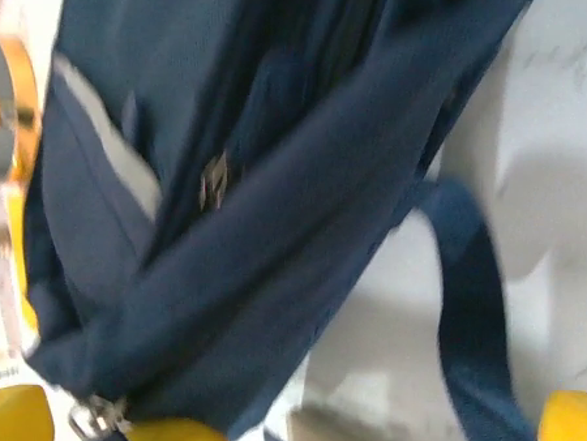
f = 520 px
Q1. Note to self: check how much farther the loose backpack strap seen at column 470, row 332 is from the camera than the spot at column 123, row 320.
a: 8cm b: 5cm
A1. b

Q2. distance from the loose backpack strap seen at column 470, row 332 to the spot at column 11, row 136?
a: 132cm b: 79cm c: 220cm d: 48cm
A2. d

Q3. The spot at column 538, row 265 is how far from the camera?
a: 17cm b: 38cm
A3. a

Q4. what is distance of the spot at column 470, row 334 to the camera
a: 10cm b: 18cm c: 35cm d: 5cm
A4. b

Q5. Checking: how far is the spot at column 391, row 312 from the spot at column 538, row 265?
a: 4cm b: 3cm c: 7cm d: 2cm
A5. c

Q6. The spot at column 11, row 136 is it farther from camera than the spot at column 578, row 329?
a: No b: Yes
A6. b

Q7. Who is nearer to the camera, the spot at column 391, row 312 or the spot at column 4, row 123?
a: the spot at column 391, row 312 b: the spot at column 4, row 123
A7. a

